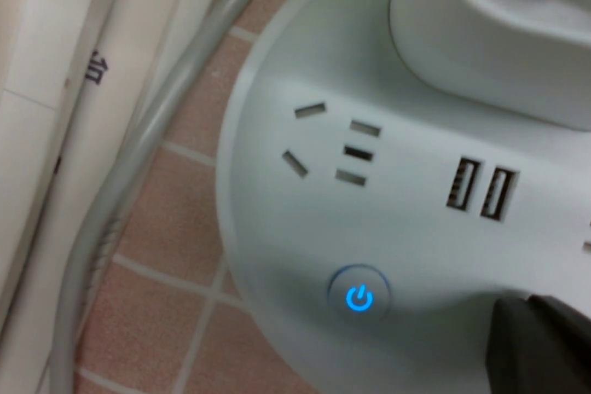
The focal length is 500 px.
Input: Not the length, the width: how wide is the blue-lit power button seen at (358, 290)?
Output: 0.015 m
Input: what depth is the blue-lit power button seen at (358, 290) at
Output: 0.124 m
